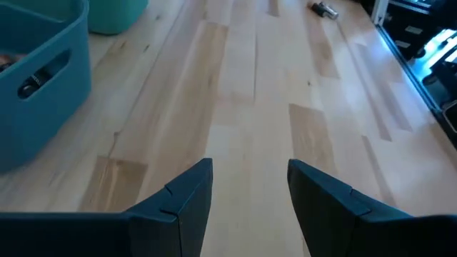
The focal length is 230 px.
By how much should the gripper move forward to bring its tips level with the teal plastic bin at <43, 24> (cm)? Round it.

13cm

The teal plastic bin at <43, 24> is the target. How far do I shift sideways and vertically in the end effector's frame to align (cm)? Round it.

left: 18cm, up: 7cm

